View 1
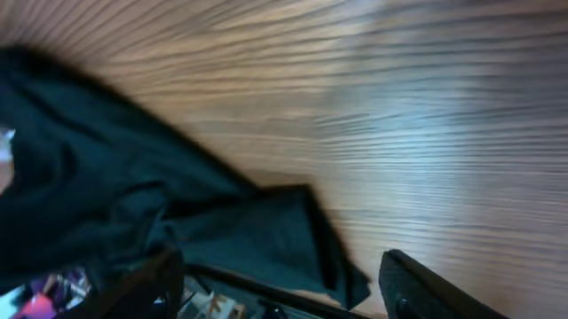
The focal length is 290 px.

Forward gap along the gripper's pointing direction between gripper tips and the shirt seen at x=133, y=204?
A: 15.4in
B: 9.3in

B: 9.3in

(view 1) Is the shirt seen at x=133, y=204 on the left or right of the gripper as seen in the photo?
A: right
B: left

B: left

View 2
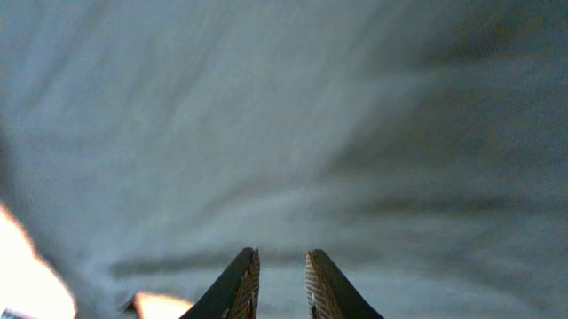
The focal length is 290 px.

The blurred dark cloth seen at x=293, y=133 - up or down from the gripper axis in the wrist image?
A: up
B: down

A: up

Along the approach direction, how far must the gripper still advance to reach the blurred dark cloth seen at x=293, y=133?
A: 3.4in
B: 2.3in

A: 3.4in

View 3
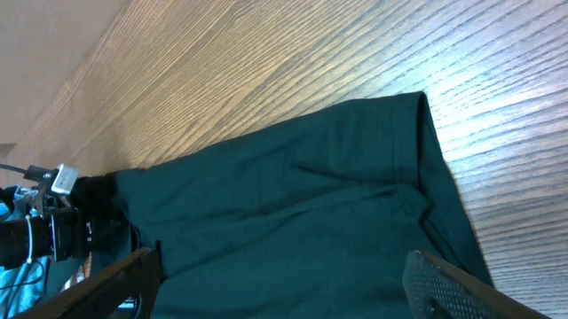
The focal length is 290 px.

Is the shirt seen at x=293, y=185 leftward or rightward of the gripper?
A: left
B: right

B: right

